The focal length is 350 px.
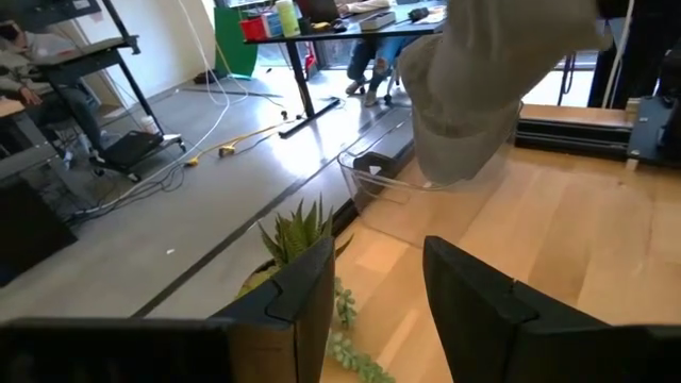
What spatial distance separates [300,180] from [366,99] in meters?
1.308

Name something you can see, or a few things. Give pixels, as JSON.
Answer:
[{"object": "clear stand", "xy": [388, 182]}]

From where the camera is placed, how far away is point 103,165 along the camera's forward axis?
281.7 cm

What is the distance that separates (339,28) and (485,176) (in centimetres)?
199.7

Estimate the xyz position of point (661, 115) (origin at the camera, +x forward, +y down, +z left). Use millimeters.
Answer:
(529, -123, -493)

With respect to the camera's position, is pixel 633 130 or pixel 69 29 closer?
pixel 633 130

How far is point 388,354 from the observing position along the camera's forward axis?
1.106 feet

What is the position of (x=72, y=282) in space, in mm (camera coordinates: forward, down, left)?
(1910, 493, 1516)

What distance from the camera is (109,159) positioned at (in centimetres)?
276.9

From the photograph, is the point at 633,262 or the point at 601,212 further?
the point at 601,212

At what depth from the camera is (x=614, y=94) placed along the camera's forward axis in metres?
0.869

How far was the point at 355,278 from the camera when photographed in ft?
1.395

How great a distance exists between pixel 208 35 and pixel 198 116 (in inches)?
55.61

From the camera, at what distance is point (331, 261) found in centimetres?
9.5

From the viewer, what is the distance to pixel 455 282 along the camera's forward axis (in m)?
0.079

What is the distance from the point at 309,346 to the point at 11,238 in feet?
9.096

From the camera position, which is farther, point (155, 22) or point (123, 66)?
point (155, 22)

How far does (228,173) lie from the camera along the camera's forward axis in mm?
2600
